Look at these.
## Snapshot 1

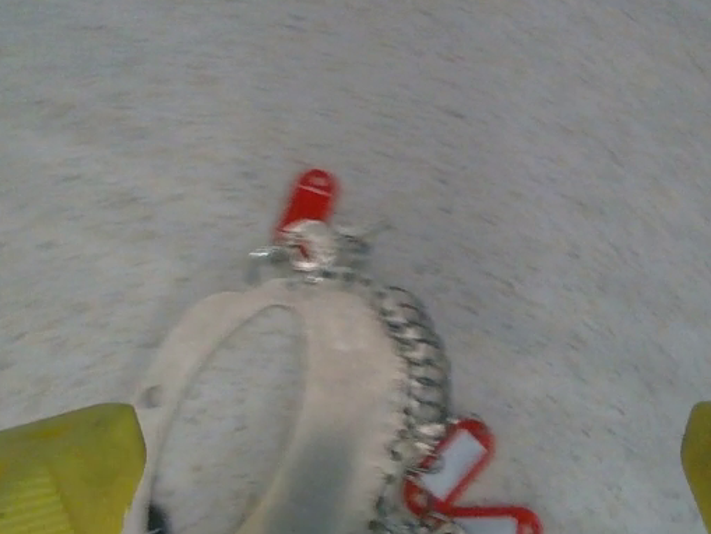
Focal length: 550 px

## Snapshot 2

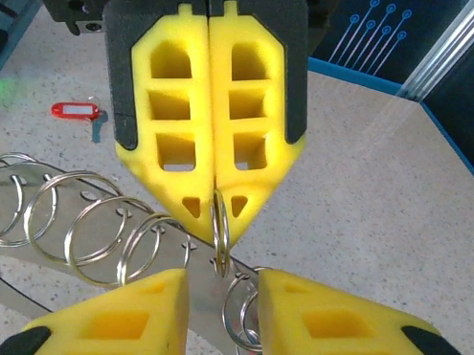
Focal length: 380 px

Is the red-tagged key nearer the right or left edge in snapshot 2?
left
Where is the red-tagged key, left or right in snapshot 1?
right
